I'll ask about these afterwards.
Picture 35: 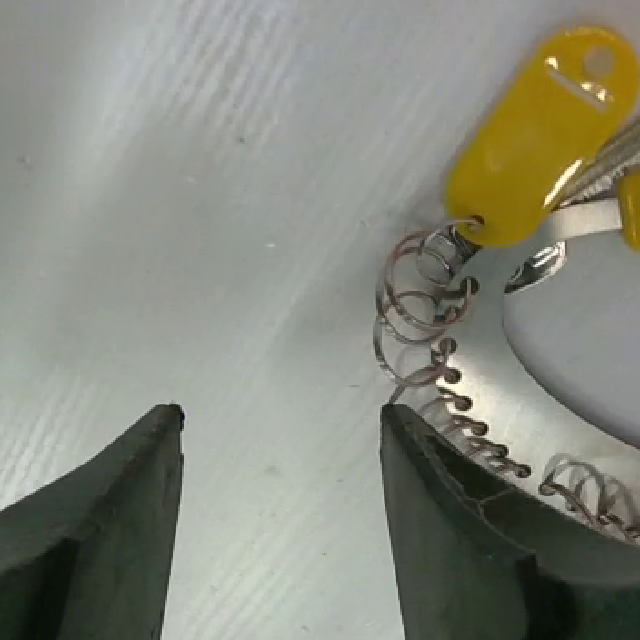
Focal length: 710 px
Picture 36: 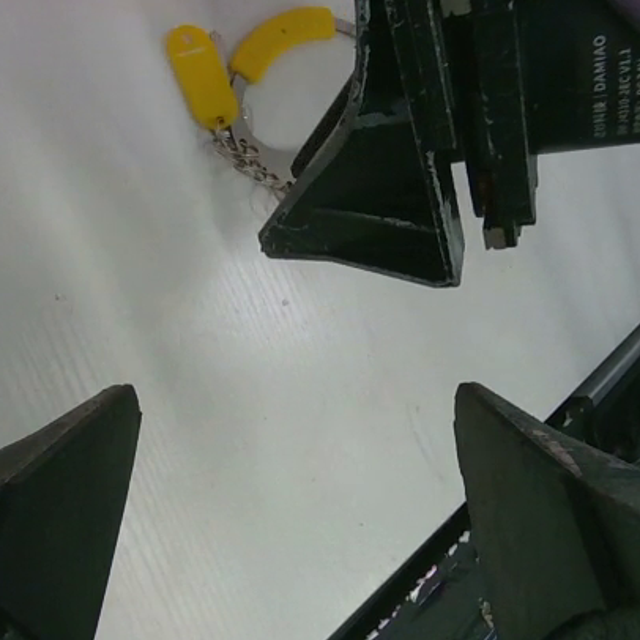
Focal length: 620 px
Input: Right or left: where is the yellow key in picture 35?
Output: right
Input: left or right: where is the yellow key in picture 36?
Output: left
